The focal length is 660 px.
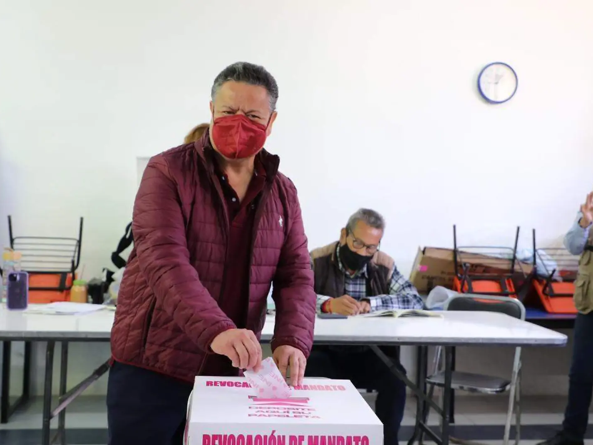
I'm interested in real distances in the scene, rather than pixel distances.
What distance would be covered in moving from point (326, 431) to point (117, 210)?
3542mm

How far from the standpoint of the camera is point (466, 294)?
365cm

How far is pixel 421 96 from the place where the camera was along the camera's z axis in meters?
4.67

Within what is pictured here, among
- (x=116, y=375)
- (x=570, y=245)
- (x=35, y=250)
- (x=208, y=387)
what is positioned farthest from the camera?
(x=35, y=250)

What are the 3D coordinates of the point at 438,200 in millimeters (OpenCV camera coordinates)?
(1018, -161, 4691)

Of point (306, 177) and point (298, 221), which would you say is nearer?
point (298, 221)

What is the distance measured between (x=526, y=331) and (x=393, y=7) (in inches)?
108

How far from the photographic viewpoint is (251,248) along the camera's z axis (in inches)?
58.2

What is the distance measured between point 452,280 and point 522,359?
874mm

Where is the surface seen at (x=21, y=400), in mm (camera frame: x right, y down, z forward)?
(-1717, 1111, 4122)

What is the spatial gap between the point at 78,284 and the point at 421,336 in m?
2.26

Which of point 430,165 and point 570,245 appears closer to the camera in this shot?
point 570,245

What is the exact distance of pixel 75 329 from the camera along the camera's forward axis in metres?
2.48

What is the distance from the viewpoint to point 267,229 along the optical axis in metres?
1.51

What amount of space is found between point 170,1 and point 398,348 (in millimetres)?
2755

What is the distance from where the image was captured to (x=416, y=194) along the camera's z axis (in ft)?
15.3

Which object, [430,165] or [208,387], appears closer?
[208,387]

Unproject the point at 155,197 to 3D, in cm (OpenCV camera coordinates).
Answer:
(-30, -5, 142)

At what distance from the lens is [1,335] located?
2405 millimetres

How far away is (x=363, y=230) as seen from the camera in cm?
313

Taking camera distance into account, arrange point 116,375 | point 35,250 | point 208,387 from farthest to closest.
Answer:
point 35,250 > point 116,375 > point 208,387

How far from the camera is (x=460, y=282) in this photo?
14.0ft

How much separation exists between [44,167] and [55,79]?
0.58 m
